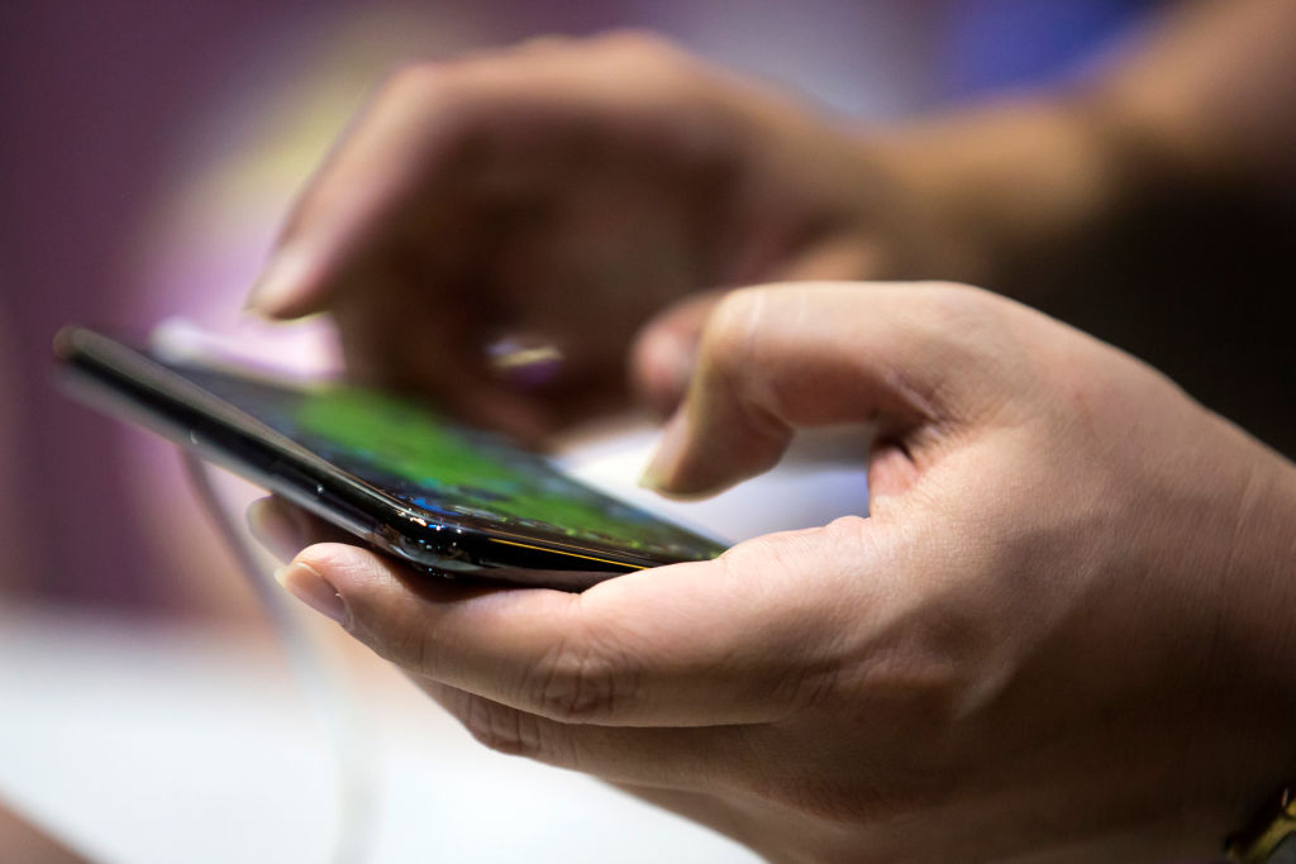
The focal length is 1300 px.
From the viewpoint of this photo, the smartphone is twenty-one centimetres away.
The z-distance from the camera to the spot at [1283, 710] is twenty-two centimetres.
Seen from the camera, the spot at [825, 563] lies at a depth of nineteen centimetres.
